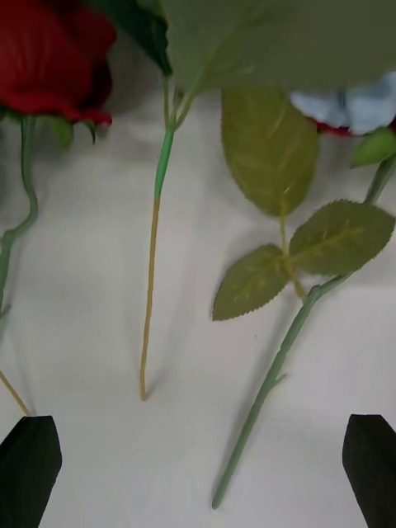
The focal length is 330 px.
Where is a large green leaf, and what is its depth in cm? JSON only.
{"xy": [271, 153], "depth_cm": 15.3}
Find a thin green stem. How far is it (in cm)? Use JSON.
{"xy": [384, 171], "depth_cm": 15.2}
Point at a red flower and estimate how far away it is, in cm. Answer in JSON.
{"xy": [59, 58], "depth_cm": 14.1}
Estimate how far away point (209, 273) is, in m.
0.192
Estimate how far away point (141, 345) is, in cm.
21.2
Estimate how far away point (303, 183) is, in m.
0.156
